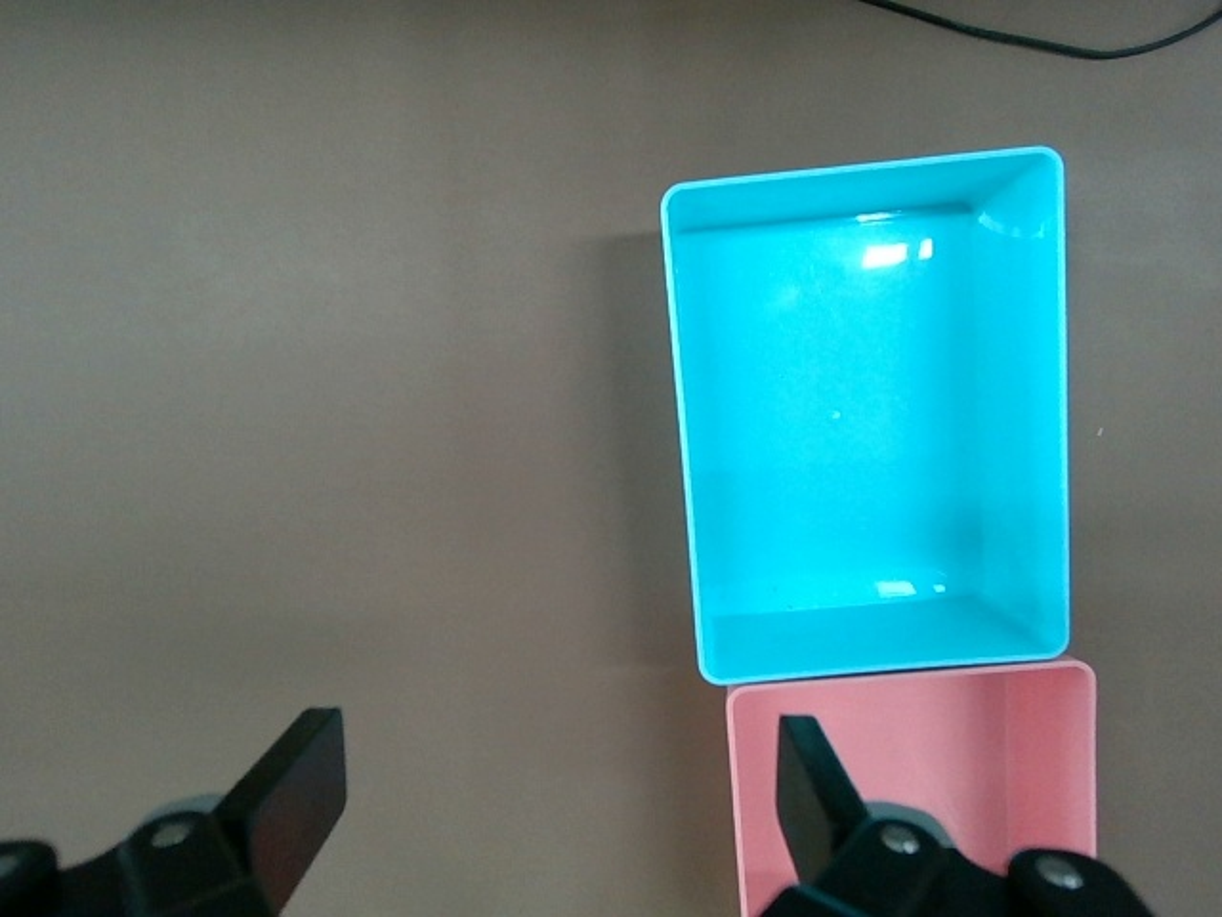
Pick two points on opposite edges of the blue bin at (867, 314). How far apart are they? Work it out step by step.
Real size ~ 31.5 cm
Opposite edges: (860, 167), (899, 668)
Size in the image = sqrt((899 - 860)**2 + (668 - 167)**2) = 503 px
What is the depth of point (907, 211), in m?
0.527
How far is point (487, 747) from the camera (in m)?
0.603
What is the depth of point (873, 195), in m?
0.485
